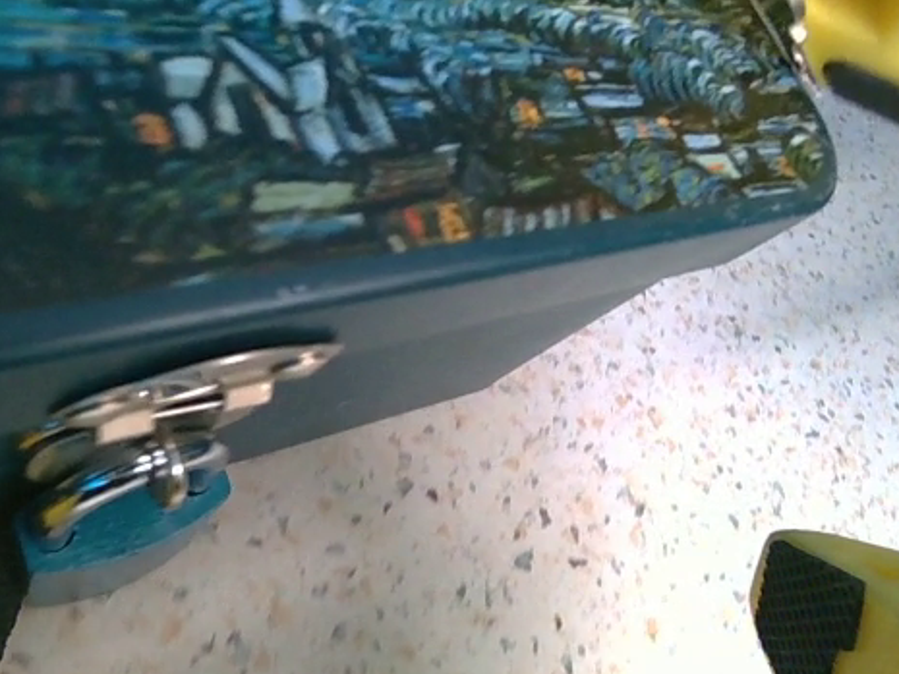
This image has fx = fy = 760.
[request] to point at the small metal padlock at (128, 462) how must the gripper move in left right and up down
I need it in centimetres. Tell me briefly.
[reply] Approximately 2.6 centimetres left and 2.1 centimetres up.
